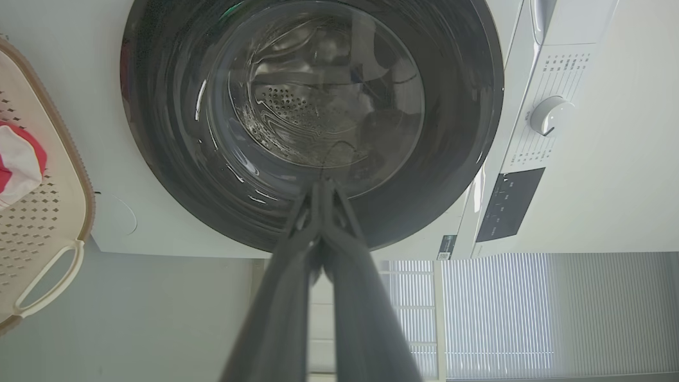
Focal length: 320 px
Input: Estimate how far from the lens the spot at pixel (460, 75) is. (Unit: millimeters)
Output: It's about 387 mm away.
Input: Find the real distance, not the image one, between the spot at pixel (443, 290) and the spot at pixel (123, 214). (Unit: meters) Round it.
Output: About 1.85 m apart.
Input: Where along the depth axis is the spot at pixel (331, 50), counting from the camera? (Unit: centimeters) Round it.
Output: 43 cm, roughly.
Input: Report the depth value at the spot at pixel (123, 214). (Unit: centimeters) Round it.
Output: That's 57 cm.
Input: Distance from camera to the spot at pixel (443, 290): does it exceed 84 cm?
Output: Yes
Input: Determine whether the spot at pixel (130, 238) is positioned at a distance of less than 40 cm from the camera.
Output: No
